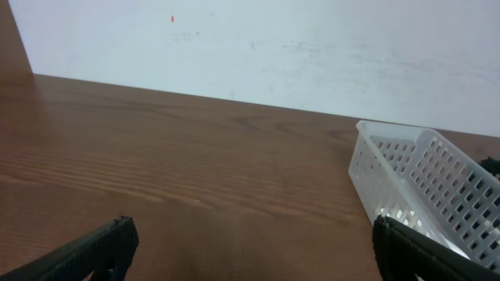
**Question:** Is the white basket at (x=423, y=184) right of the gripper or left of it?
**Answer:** right

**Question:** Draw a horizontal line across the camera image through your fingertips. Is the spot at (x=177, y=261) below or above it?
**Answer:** below

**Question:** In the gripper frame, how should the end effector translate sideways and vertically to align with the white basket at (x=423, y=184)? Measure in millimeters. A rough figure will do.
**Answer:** right by 264 millimeters and down by 160 millimeters

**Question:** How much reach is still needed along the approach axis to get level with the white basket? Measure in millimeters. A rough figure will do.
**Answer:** 250 millimeters

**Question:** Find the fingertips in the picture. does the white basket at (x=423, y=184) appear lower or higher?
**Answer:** higher

